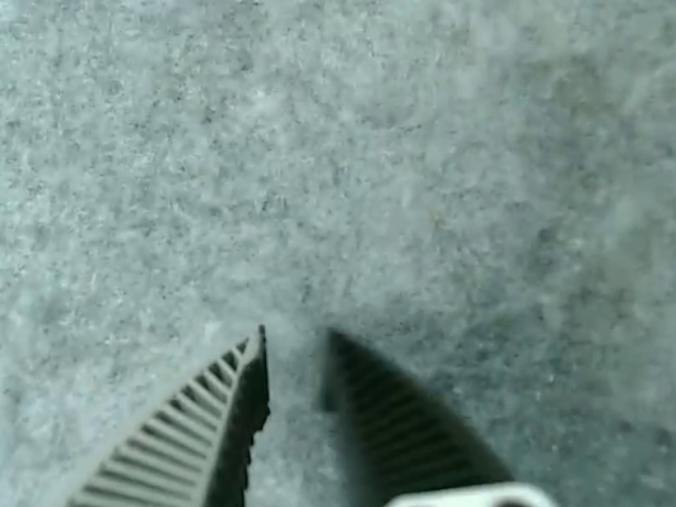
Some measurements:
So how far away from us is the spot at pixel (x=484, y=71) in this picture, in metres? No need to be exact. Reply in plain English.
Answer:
From the viewpoint of this photo, the spot at pixel (x=484, y=71) is 0.16 m away.
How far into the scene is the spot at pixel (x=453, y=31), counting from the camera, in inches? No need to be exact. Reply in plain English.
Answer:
In camera coordinates, the spot at pixel (x=453, y=31) has a depth of 6 in.
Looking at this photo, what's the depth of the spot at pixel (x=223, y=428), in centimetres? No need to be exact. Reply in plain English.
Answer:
The estimated depth of the spot at pixel (x=223, y=428) from the camera is 10 cm.
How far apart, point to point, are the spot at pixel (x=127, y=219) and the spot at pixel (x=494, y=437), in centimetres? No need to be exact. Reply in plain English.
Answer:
The 3D distance between the spot at pixel (x=127, y=219) and the spot at pixel (x=494, y=437) comes to 11 cm.
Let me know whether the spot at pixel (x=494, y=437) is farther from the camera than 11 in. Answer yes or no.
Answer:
no
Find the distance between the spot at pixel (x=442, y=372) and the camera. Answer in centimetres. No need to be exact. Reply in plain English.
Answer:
The spot at pixel (x=442, y=372) is at a depth of 14 cm.
